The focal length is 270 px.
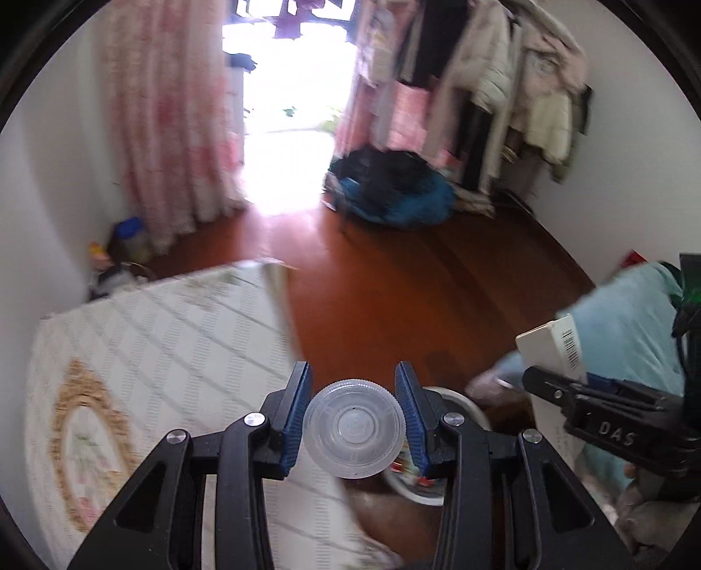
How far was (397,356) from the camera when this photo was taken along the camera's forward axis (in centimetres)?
87.2

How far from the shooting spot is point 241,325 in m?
0.37

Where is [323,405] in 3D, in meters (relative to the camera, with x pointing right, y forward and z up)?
(-0.014, 0.124, -0.053)

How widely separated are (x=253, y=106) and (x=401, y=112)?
1744mm

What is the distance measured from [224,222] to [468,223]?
4.468ft

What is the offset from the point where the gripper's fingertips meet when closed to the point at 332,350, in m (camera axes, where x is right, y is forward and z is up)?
(-0.064, 0.721, -0.137)

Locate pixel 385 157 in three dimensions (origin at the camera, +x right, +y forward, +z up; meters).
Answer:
(0.157, 1.134, 0.660)

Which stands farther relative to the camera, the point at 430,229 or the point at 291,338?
the point at 430,229

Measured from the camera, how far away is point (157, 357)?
1.009ft

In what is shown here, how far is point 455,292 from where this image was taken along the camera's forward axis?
3.587 feet

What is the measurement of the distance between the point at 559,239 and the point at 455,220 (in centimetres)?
88.8

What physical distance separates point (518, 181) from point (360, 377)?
72.95 inches

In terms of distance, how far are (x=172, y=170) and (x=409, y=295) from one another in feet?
3.71

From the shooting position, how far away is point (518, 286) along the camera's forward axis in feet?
3.91

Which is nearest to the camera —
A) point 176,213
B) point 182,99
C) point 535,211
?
point 182,99

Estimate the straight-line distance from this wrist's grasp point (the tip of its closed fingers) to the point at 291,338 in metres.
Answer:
0.28

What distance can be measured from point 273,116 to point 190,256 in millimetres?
1956

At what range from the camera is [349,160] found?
3.982ft

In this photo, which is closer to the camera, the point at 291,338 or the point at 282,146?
the point at 291,338

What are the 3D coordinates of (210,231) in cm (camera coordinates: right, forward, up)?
(-67.8, 112.9, 31.4)

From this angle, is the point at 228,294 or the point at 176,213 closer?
the point at 228,294

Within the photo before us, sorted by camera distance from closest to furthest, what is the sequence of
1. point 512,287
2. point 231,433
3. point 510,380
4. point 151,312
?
point 231,433, point 151,312, point 510,380, point 512,287

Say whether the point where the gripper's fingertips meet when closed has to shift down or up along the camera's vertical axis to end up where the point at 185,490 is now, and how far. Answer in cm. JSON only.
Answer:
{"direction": "down", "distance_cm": 1.7}

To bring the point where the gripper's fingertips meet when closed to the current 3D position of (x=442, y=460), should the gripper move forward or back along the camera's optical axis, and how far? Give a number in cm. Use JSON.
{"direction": "back", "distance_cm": 6.5}

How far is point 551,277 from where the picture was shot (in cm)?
130.2

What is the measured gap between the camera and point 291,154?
5.856ft

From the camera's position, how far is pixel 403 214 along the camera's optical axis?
1193 millimetres
